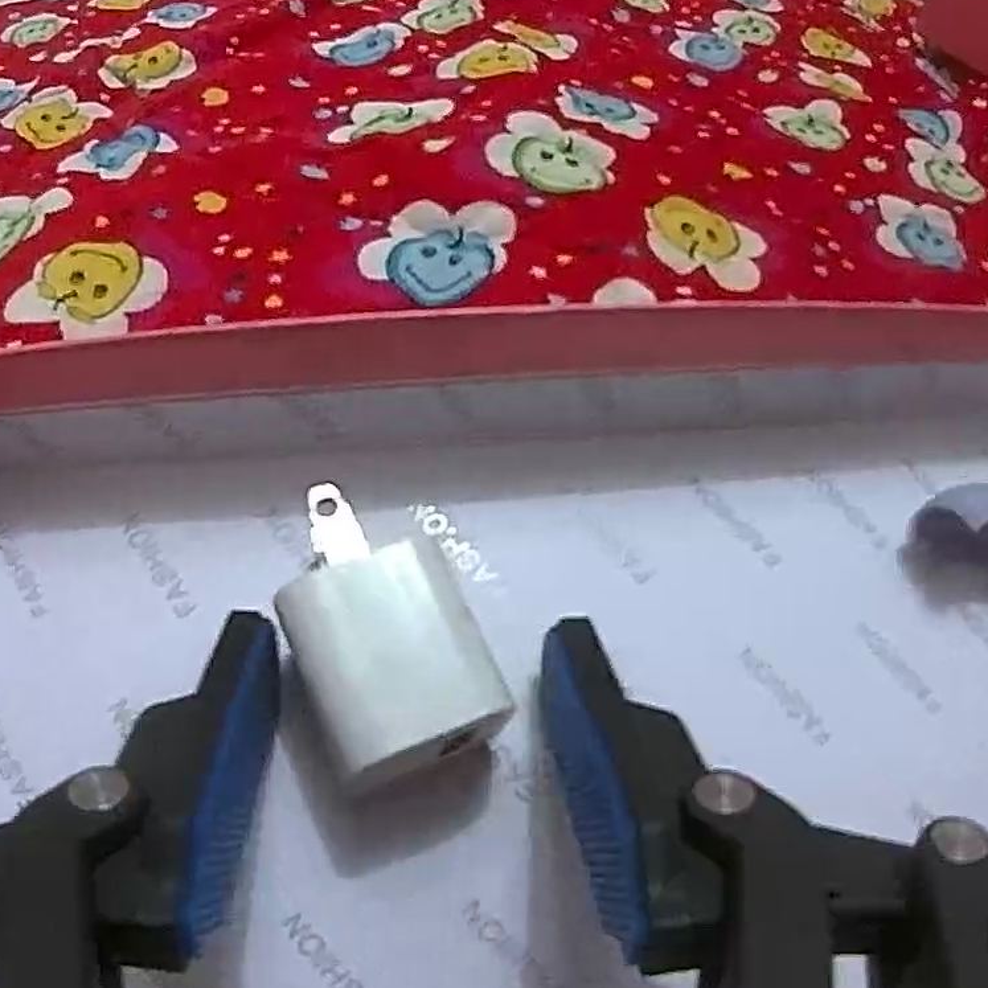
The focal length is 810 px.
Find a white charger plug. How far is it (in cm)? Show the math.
Pixel: (389, 650)
Edges: (294, 659), (457, 590)
Apparent size = √((457 - 294)² + (659 - 590)²) = 177 px
Physical size ≈ 2.5 cm
Distance from the camera = focal length × physical size / apparent size = 810 × 2.5 / 177 = 11.4 cm
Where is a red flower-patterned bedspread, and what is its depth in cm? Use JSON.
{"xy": [463, 113], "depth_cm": 23.5}
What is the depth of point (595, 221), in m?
0.20
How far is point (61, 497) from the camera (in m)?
0.14
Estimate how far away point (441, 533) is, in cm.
14.3
